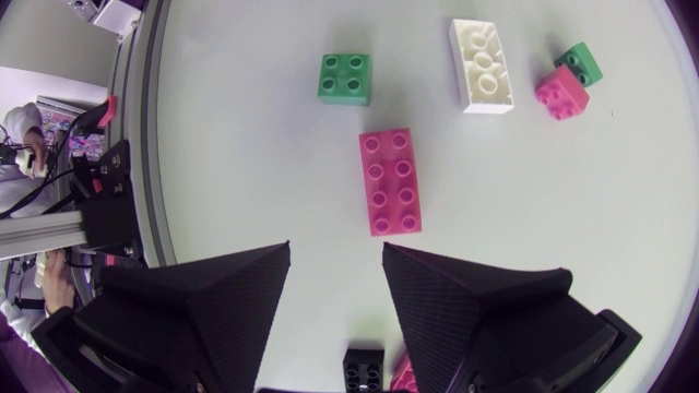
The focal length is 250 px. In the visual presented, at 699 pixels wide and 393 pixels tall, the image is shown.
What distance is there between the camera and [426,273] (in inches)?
3.20

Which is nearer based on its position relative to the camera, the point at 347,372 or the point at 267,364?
the point at 347,372

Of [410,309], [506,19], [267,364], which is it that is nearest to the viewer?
[410,309]

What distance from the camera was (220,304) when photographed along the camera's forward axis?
6.1cm

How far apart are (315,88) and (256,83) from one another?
53 millimetres

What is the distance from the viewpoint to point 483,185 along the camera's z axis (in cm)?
14.8

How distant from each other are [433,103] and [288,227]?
0.444 feet

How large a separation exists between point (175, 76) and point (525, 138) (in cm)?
32.7

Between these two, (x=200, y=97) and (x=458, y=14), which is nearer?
(x=458, y=14)

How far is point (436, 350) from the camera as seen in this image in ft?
0.226

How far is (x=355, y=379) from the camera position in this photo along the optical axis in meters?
0.151

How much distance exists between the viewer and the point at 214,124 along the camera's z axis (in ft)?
0.633

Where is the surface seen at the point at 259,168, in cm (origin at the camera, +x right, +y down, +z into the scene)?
(-6.2, -1.2, 18.4)

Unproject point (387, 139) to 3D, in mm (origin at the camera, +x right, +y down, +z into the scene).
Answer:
(27, -26, 142)

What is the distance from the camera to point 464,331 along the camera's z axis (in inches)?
2.13

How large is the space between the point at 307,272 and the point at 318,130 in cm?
10.5

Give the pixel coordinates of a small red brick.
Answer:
(560, 92)

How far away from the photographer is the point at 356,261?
0.555ft
